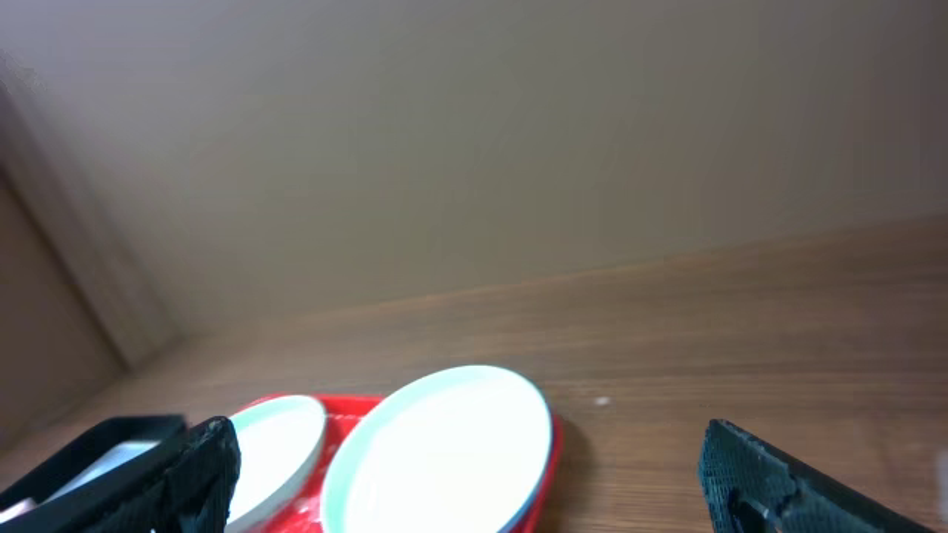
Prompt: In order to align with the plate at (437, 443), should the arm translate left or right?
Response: left

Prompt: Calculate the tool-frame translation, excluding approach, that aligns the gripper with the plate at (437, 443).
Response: left by 2.8 cm; down by 23.0 cm

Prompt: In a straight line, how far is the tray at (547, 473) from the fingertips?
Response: 24.7 cm

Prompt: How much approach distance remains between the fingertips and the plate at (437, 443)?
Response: 23.0 cm

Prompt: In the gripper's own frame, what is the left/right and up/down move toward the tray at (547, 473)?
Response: right by 5.0 cm; down by 18.4 cm

